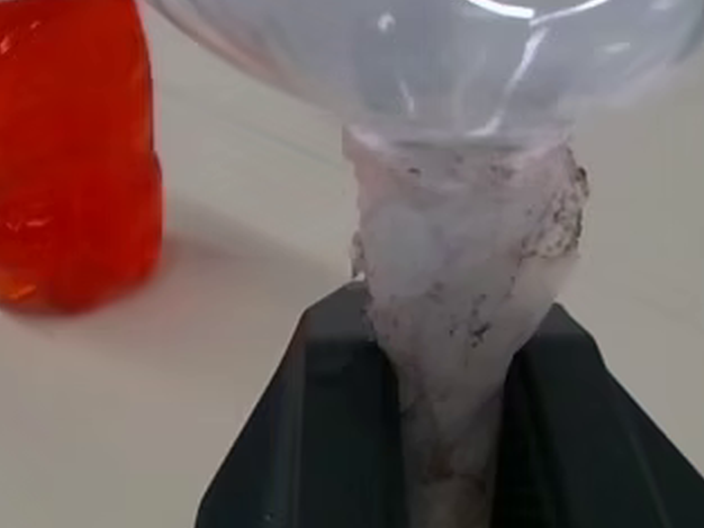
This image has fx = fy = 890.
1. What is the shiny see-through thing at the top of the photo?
It is a clear, rounded object that looks like plastic or glass, but only part of it is in view.
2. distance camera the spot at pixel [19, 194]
roughly 25.4 centimeters
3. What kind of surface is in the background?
It is a plain, pale off-white surface.
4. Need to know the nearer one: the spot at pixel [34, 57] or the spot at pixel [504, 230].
the spot at pixel [504, 230]
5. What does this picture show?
A close-up of dark gripper jaws around a pale, dirt-speckled piece below a clear, shiny rounded object, with a bright red object off to the left on a pale surface.
